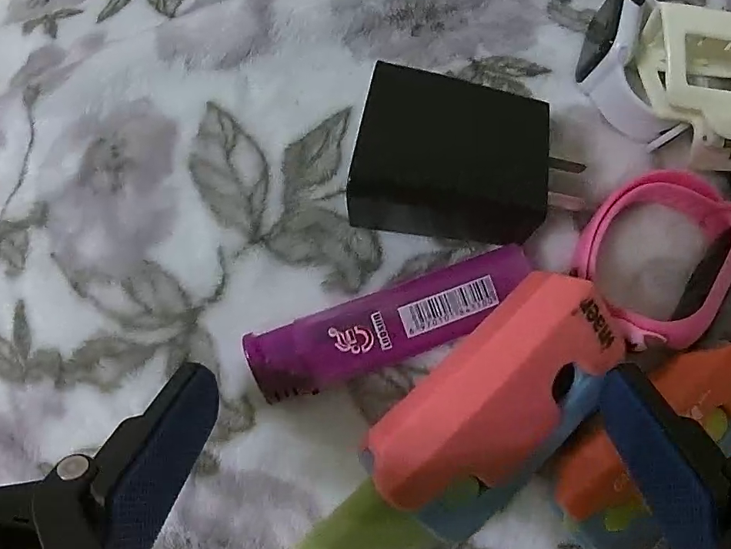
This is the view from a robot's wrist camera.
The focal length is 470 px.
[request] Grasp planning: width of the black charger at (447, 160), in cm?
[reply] 5.0 centimetres
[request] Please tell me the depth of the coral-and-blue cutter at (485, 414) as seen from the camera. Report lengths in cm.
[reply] 10.0 centimetres
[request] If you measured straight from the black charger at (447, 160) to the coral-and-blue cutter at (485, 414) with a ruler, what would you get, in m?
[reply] 0.062 metres
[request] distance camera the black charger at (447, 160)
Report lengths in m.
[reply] 0.117 metres
